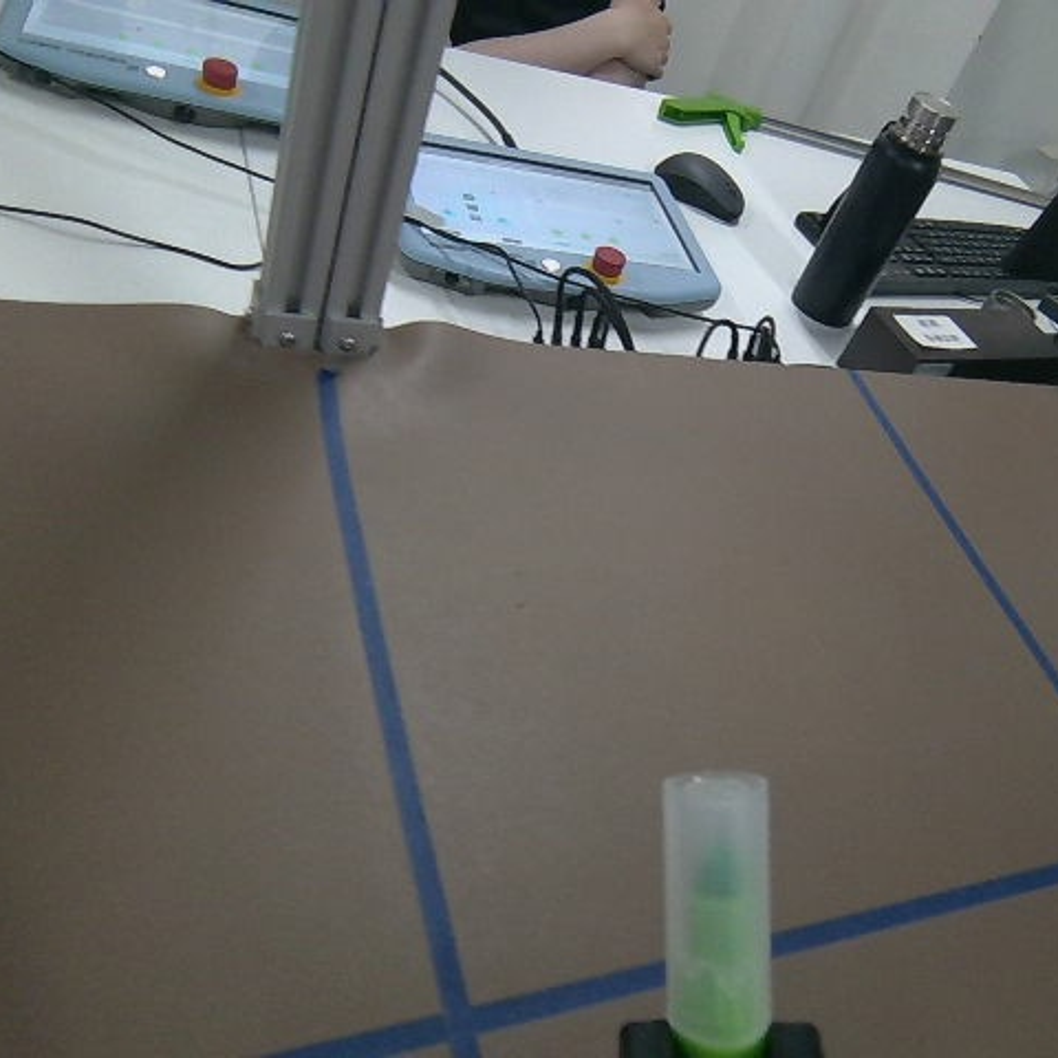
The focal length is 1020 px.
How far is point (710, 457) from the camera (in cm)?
64.6
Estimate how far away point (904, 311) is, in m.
0.979
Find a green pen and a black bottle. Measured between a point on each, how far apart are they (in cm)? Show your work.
Green pen: pixel (715, 810), depth ≈ 15.5 cm
Black bottle: pixel (900, 166), depth ≈ 94.1 cm
Difference in the image plane ≈ 44.0 cm
Depth difference = 94.1 − 15.5 = 78.6 cm
Distance = √(difference in the image plane² + depth difference²) = √(44.0² + 78.6²) = 90.1 cm
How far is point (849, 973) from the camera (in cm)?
43.0
